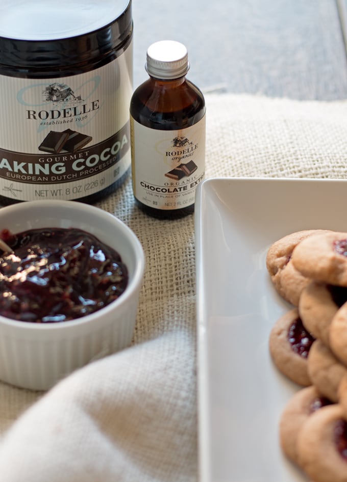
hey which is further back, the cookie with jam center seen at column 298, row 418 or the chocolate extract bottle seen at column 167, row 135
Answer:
The chocolate extract bottle is more distant.
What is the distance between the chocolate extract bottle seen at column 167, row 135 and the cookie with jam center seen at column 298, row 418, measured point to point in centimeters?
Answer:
I get 17.1 cm.
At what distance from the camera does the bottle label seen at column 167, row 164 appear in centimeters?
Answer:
55.3 cm from the camera.
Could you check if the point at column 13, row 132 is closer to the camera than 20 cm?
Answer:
no
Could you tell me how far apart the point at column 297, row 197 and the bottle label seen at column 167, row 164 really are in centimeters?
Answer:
Around 7.4 cm.
